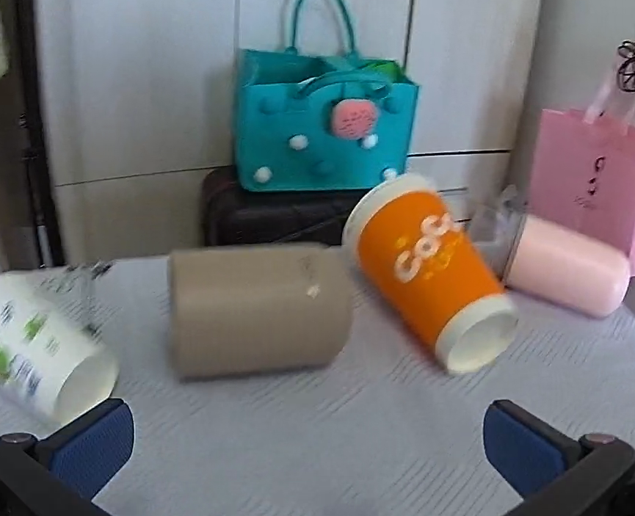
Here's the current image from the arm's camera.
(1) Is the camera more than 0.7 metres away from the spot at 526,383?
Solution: Nope
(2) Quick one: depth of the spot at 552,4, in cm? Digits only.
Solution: 110.4
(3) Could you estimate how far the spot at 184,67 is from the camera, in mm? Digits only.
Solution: 925
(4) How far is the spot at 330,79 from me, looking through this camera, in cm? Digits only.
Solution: 75.7
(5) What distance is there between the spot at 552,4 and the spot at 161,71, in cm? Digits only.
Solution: 88.9
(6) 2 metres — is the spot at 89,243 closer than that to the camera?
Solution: Yep
